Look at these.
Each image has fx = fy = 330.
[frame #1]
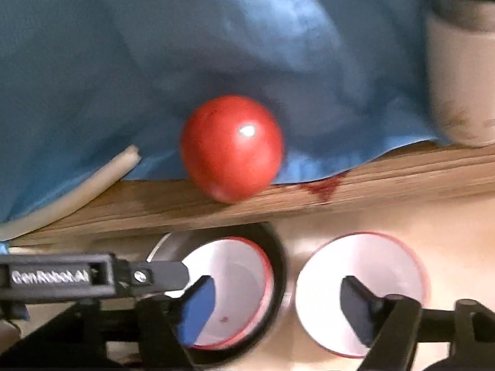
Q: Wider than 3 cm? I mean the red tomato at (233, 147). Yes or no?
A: Yes
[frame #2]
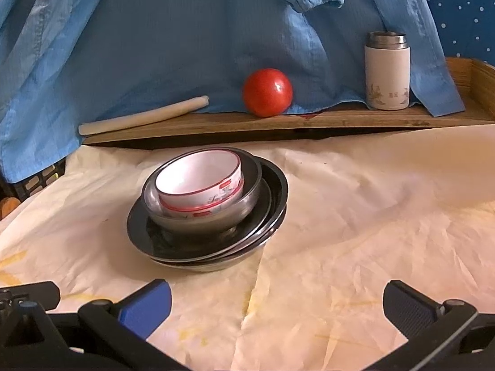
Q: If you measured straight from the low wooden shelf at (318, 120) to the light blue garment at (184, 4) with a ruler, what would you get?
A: 26.7 cm
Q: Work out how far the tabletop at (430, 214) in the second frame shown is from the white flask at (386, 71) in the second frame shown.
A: 19.7 cm
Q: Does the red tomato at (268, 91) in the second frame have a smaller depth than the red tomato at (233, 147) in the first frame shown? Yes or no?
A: No
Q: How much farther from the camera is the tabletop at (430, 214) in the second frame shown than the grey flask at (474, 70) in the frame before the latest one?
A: 18.4 cm
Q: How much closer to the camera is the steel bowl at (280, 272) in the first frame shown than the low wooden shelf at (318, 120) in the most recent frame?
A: 21.5 cm
